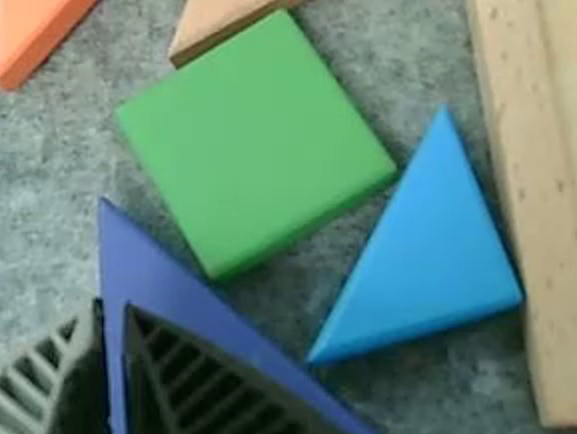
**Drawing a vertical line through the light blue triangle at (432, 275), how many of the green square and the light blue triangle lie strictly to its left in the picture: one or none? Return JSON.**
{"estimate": "one"}

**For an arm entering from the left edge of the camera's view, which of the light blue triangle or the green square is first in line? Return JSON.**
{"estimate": "the green square"}

